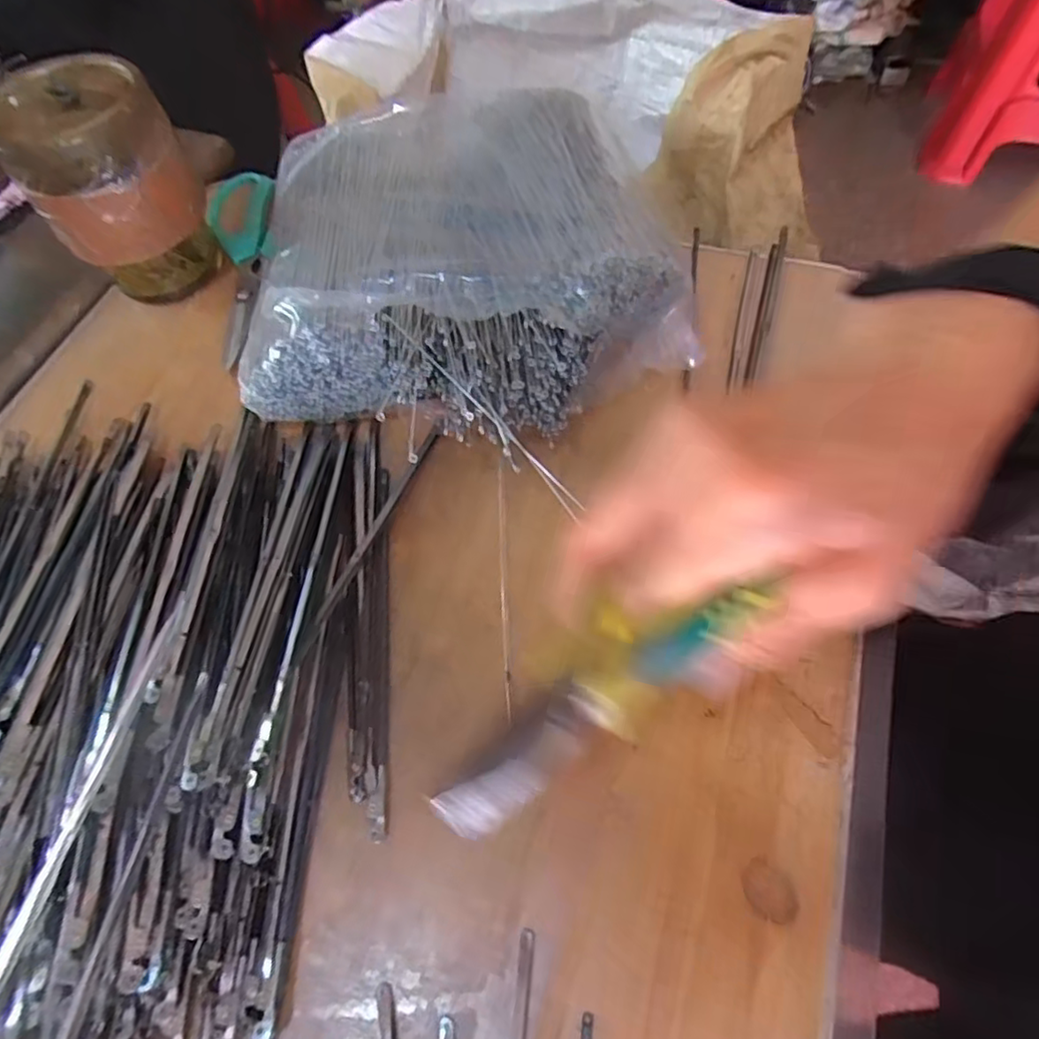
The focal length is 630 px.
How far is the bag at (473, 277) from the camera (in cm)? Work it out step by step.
Endpoints: (240, 355), (698, 355)
True size: about 25.5 cm
Apparent size = 698 - 240 = 458 px
Distance from the camera = focal length * true size / apparent size = 630 * 25.5 / 458 = 35.1 cm
